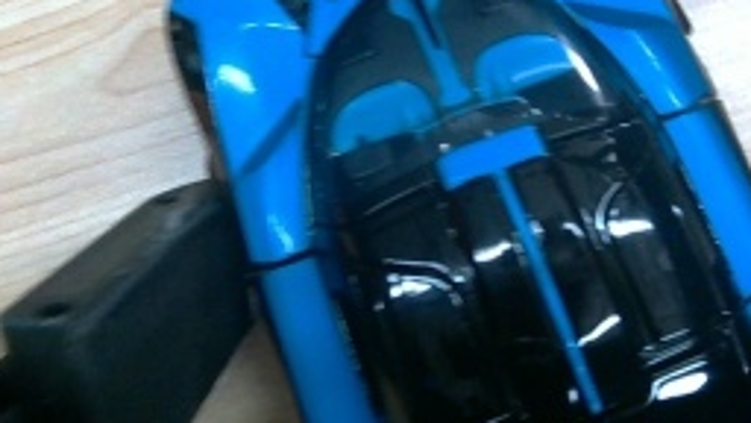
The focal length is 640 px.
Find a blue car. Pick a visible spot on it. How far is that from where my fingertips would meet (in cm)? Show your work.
Where the fingertips would meet: at (520, 230), depth ≈ 11.4 cm
Blue car: at (541, 312), depth ≈ 6.7 cm
Forward = object depth - fingertip depth = 6.7 - 11.4 = -4.7 cm
Right of the fingertips ≈ -0.2 cm
Down from the fingertips ≈ 0.6 cm
Total distance = √(forward² + right² + down²) = √((-4.7)² + (-0.2)² + 0.6²) = 4.7 cm
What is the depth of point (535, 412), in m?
0.066
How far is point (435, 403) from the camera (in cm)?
6.8
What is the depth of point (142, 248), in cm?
7.1
